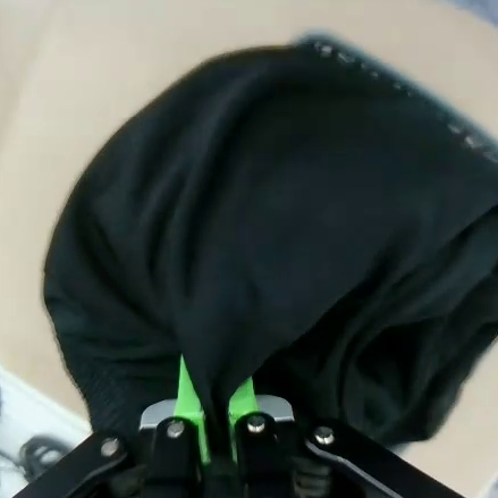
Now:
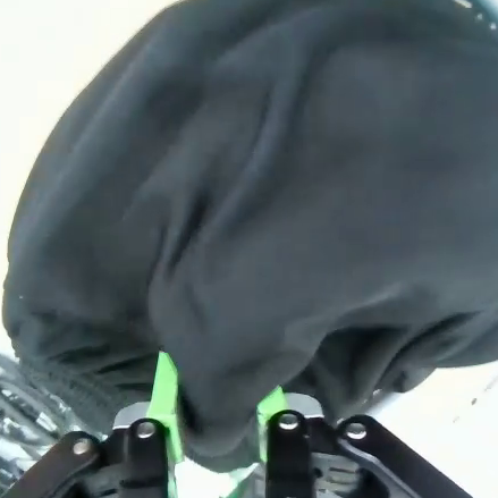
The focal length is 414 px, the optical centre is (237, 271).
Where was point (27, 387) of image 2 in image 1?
hidden
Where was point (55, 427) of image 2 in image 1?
out of view
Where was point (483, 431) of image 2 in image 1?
out of view
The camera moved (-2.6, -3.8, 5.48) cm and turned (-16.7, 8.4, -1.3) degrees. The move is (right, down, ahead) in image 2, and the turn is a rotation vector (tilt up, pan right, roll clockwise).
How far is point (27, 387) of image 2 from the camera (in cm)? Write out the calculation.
Match in image 1: hidden, so can't triangulate
Depth by eye ≈ 63.4 cm
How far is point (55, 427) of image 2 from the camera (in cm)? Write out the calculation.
Match in image 1: out of view, so can't triangulate
Depth by eye ≈ 67.7 cm
